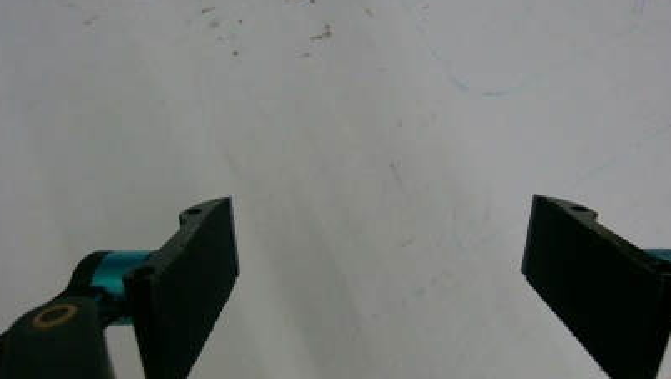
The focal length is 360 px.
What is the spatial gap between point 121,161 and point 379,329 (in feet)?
0.538

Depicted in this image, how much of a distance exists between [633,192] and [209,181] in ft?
0.840

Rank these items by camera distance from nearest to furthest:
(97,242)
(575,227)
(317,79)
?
(575,227) < (97,242) < (317,79)

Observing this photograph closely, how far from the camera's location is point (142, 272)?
0.064 m

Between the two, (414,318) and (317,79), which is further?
(317,79)

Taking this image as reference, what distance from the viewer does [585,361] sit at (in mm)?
198

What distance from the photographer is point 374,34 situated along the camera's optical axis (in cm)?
22.5

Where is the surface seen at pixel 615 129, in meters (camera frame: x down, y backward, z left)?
(-0.039, -0.231, -0.181)

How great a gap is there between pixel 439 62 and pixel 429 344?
16.7 centimetres

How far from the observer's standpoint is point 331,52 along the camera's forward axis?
21.9 centimetres

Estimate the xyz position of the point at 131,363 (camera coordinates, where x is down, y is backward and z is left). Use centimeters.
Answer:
(8.4, -17.5, 9.9)

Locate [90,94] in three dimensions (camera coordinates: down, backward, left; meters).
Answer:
(-0.052, -0.200, 0.133)

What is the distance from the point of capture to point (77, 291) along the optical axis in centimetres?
6.9

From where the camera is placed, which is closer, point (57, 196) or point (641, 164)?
point (57, 196)

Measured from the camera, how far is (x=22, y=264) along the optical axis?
18.0cm

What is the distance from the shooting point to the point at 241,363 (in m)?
0.181

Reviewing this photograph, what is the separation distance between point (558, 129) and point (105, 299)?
0.250 meters

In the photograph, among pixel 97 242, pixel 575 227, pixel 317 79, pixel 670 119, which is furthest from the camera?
pixel 670 119

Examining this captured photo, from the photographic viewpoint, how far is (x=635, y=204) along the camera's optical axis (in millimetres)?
221

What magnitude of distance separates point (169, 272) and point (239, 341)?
0.440ft

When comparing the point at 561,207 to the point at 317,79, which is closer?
the point at 561,207

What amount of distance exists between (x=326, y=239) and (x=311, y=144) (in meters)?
0.054

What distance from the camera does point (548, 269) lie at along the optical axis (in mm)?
91
